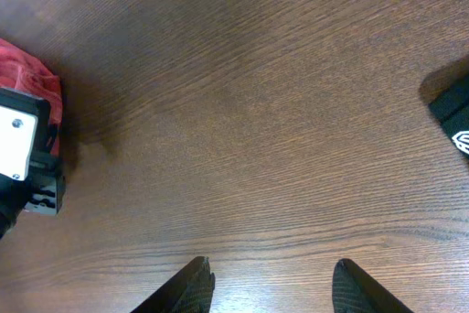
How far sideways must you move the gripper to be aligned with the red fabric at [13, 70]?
left by 30 cm
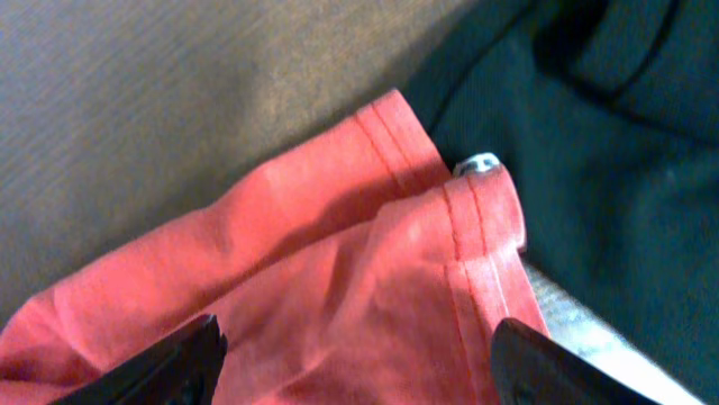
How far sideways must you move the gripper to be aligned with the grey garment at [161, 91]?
left by 8 cm
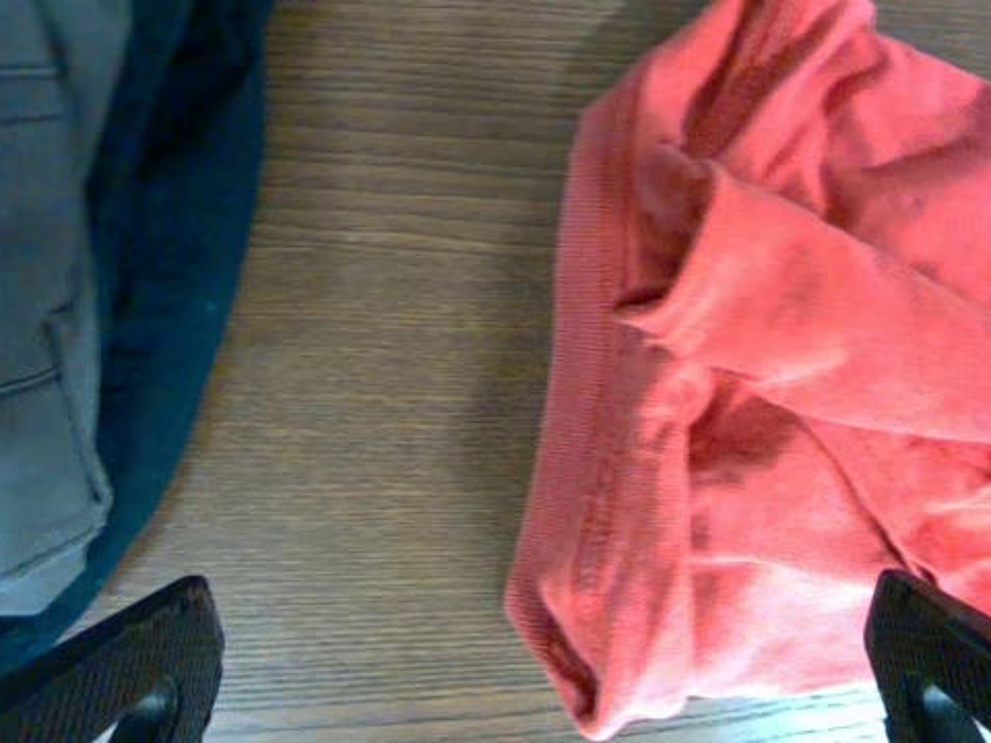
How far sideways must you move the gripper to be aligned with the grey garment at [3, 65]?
left by 11 cm
